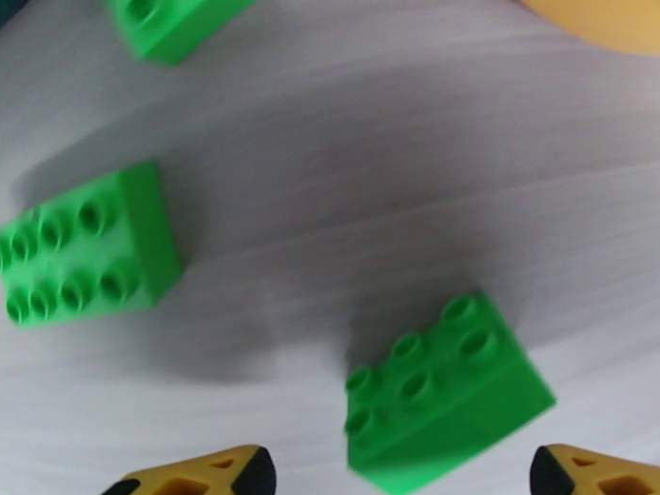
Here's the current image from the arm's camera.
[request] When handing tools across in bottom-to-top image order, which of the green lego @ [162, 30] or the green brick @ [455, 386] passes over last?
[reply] the green lego
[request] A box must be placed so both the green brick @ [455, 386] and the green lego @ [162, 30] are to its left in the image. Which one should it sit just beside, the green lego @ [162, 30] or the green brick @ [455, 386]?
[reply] the green brick
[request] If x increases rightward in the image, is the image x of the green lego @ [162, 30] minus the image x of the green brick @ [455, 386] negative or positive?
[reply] negative
